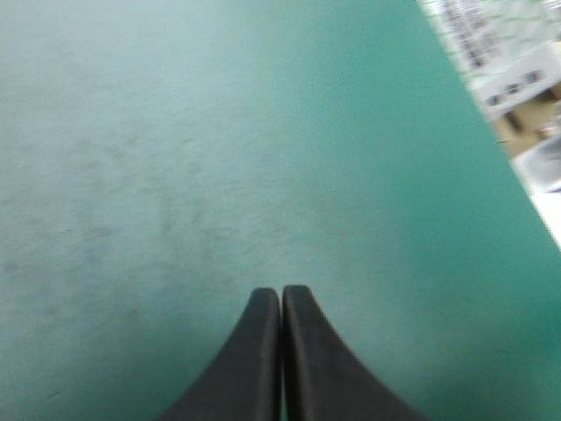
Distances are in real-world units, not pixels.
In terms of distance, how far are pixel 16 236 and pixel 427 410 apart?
25.9 centimetres

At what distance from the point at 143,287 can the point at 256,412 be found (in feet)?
0.64

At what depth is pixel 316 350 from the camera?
0.09 metres

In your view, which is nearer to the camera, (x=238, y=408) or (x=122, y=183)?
(x=238, y=408)

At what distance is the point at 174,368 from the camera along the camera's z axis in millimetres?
240

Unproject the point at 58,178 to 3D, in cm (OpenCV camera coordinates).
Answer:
(-11.2, -1.6, 25.4)

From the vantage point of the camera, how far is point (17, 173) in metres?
0.24

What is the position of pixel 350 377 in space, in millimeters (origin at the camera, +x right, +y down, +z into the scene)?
(11, 26, 79)

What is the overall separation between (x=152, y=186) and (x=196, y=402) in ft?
0.73

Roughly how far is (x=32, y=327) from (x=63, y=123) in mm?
113

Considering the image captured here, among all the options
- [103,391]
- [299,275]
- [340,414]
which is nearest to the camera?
[340,414]

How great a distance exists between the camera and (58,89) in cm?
28.1

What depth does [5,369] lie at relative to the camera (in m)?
0.20

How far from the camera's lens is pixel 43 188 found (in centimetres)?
24.6

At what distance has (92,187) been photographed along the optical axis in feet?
0.86

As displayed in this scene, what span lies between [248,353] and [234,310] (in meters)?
0.20

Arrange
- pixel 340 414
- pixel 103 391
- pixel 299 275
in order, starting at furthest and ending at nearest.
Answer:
1. pixel 299 275
2. pixel 103 391
3. pixel 340 414

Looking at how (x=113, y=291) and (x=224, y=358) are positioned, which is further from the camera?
(x=113, y=291)

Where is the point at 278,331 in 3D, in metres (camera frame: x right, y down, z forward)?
(0.000, 0.024, 0.099)

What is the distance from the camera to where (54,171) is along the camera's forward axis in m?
0.25

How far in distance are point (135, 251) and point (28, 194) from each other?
0.187ft

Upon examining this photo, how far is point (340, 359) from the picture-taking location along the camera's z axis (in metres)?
0.08

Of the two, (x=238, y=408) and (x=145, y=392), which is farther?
(x=145, y=392)
